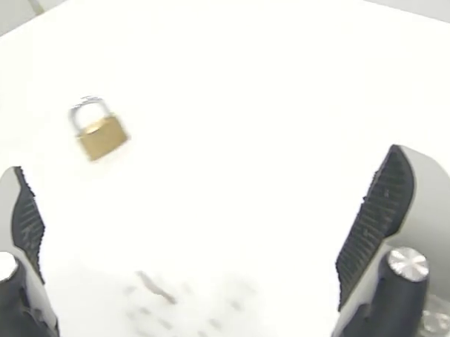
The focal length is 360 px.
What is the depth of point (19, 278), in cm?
7.8
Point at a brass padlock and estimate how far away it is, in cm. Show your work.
Position in the image: (104, 135)
Edges: (77, 136), (114, 115)
Apparent size = √((114 - 77)² + (136 - 115)²) = 43 px
Actual size ≈ 3.9 cm
Depth = focal length · actual size / apparent size = 360 · 3.9 / 43 = 32.7 cm
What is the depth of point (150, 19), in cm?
50.6
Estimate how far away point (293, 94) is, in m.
0.33
